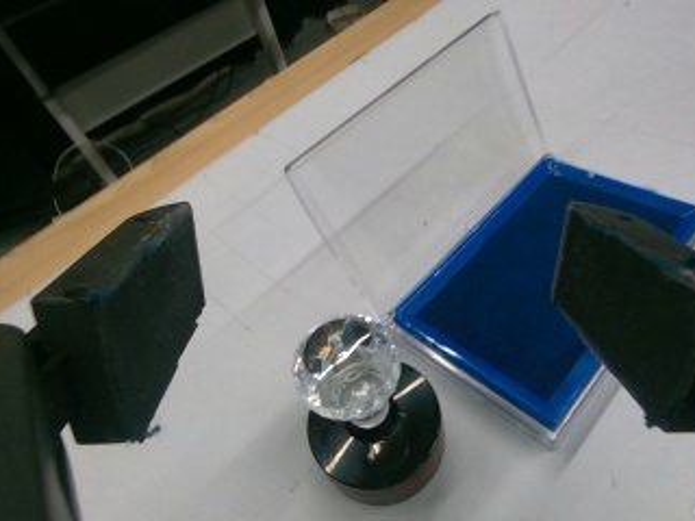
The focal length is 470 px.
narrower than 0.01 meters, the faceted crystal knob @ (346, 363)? no
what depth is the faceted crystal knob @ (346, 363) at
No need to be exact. about 14 centimeters
